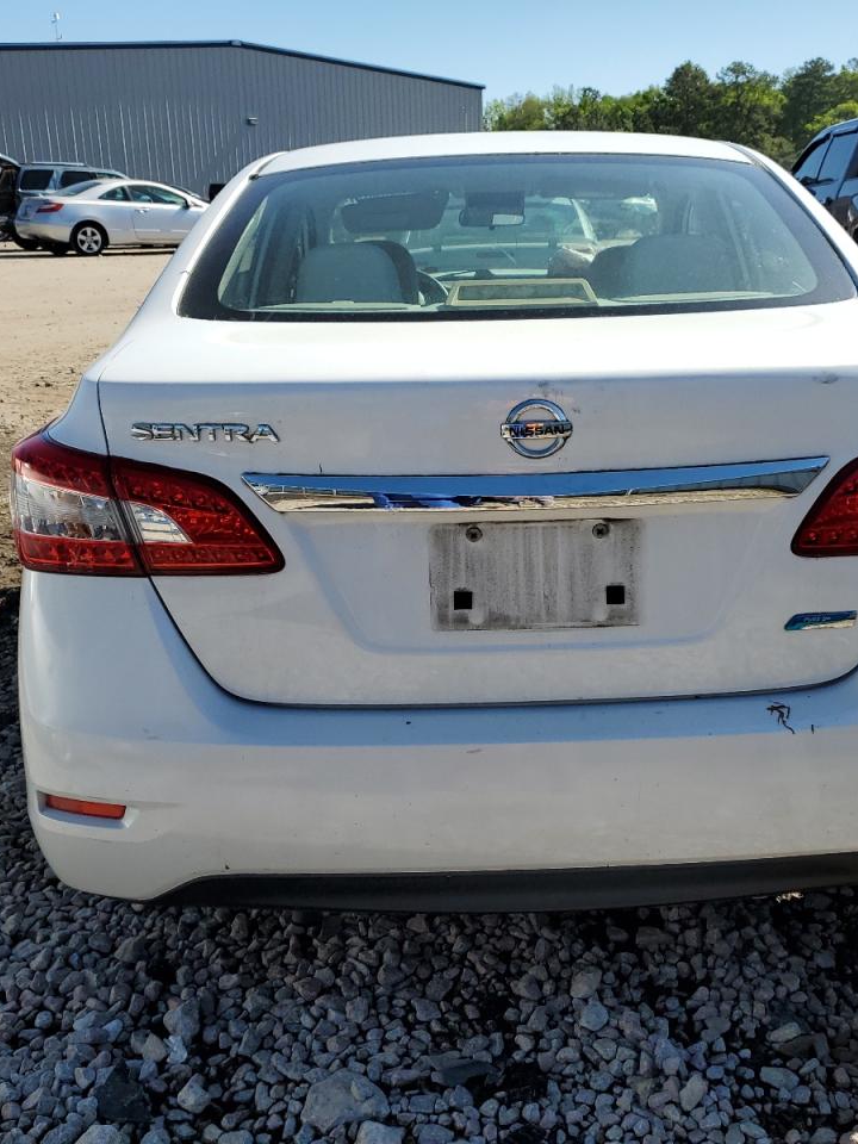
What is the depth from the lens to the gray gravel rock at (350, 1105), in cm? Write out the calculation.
Opposite edges: (300, 1117), (384, 1093)
Real span across the view ≈ 15.6 cm
Apparent span = √((384 − 300)² + (1117 − 1093)²) = 87 px
Focal length ≈ 1210 px
Distance = focal length × real span / apparent span = 1210 × 15.6 / 87 = 217.0 cm
